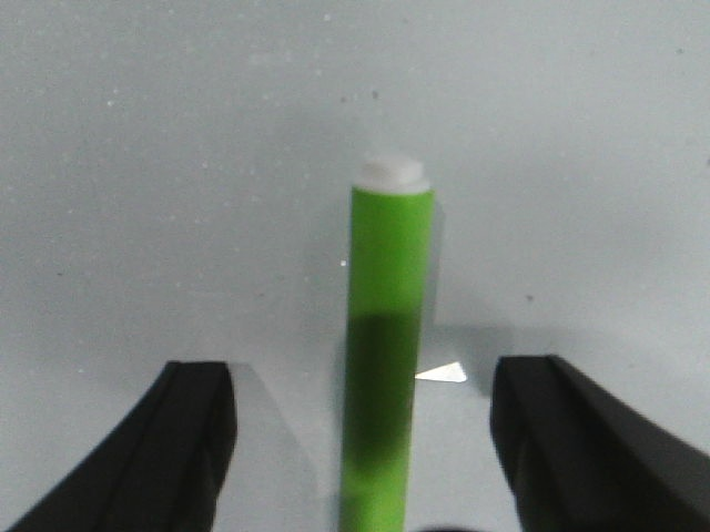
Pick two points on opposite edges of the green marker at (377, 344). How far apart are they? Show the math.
Physical span ≈ 1.5 cm
Edge pixels: (346, 343), (417, 346)
Span in pixels = √((417 − 346)² + (346 − 343)²) = 71 px
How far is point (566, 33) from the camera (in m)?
0.10
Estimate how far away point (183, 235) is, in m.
0.12
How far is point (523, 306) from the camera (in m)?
0.12
